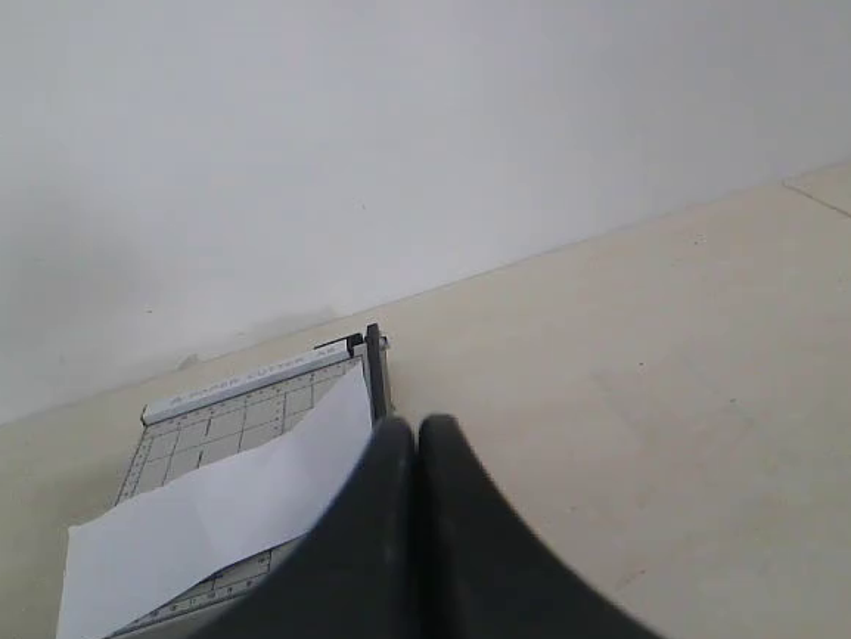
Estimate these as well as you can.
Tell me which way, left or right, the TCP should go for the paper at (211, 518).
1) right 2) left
2
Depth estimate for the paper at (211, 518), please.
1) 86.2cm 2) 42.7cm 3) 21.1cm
2
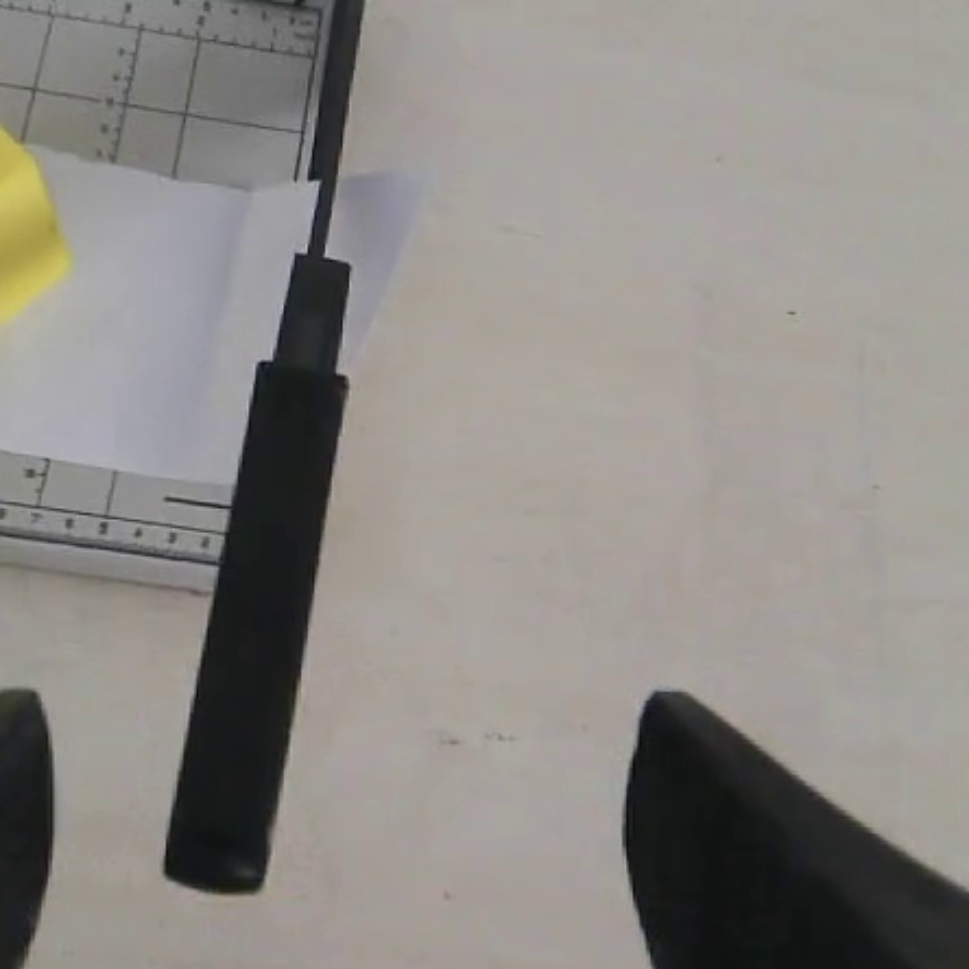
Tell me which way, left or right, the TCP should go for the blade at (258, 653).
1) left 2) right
1
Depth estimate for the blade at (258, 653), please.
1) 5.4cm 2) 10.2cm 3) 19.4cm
3
